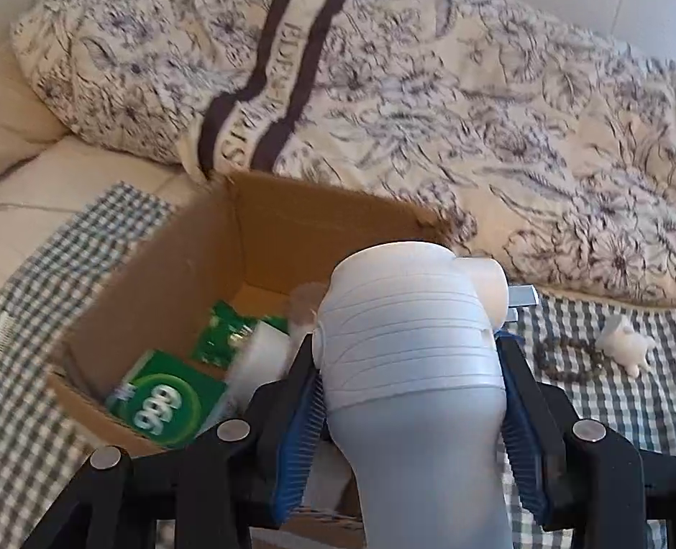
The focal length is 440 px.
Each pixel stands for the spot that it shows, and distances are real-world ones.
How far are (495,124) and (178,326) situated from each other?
0.533 metres

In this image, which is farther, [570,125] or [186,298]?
[570,125]

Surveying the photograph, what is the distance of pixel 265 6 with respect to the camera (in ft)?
2.277

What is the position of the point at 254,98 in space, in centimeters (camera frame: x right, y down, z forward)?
(-14.8, -28.9, 69.7)

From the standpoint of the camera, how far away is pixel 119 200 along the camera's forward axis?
582 millimetres

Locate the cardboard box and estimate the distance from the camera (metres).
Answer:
(195,259), 0.399 metres

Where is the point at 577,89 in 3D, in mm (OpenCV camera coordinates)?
(399, -311, 622)

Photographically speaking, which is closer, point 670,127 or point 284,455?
point 284,455

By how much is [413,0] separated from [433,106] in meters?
0.234

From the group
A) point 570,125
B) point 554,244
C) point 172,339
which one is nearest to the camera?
point 172,339

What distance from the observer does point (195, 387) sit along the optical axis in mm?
312

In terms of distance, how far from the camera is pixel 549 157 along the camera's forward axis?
579 mm

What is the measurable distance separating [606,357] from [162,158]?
677 mm

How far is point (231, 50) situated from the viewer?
2.368 feet

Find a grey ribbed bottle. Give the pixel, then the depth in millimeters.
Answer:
[426, 462], 87 millimeters

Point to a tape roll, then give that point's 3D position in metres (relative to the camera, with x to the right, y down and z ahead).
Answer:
(260,352), at (-0.060, 0.060, 0.334)

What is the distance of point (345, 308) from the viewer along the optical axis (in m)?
0.101

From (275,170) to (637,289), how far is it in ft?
1.634

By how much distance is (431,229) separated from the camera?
38.0 centimetres

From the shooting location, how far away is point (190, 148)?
1.865 ft
